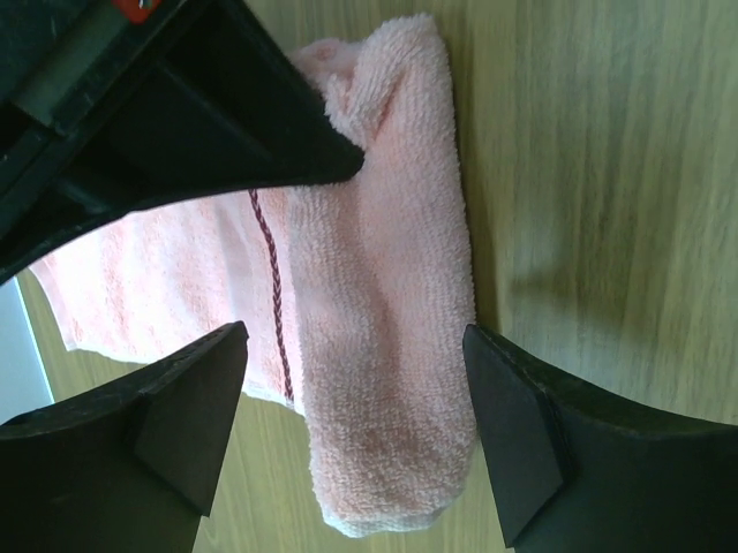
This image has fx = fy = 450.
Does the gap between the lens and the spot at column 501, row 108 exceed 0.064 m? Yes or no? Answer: yes
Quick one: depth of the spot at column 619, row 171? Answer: about 0.136 m
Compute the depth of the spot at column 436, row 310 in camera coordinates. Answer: about 0.161 m
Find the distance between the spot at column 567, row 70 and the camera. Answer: about 0.137 m
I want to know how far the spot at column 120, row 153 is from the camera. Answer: about 0.122 m
